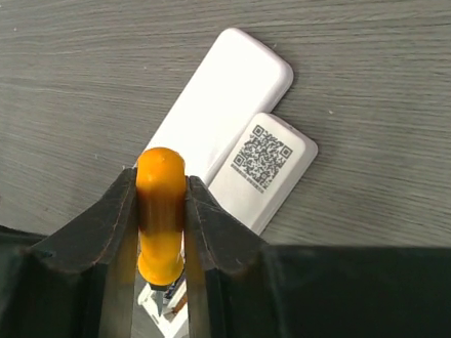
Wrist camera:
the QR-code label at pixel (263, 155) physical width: 2.4 centimetres.
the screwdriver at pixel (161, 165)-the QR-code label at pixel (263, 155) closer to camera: The screwdriver.
